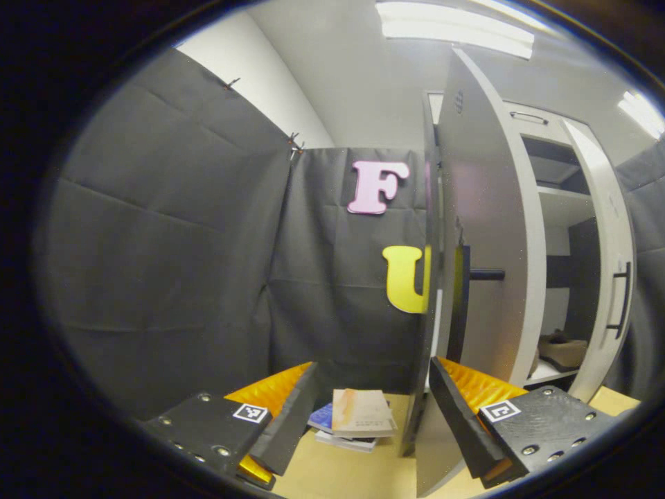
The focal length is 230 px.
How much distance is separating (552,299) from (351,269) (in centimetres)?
84.5

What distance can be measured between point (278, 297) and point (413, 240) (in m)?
0.734

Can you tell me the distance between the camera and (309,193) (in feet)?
3.802

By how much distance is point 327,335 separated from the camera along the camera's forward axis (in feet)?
3.213

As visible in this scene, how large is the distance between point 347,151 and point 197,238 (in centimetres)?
97.1

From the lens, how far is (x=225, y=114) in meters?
0.697

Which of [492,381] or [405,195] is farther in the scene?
[405,195]

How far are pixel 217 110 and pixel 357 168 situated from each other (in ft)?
2.683

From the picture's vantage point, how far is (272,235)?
3.558 feet

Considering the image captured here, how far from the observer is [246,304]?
2.928 feet

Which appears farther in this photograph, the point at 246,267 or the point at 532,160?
the point at 246,267

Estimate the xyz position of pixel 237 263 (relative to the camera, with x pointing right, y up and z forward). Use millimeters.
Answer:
(-402, -62, 869)

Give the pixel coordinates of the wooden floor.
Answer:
(341, 475)

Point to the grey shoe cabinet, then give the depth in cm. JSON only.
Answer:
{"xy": [553, 201], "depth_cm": 30.1}

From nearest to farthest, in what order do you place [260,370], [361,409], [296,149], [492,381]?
[492,381] → [361,409] → [260,370] → [296,149]

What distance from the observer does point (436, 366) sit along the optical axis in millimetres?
117

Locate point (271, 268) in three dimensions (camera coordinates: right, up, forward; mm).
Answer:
(-310, -107, 1082)

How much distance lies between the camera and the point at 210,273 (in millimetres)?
740

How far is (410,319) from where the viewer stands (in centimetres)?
92.0
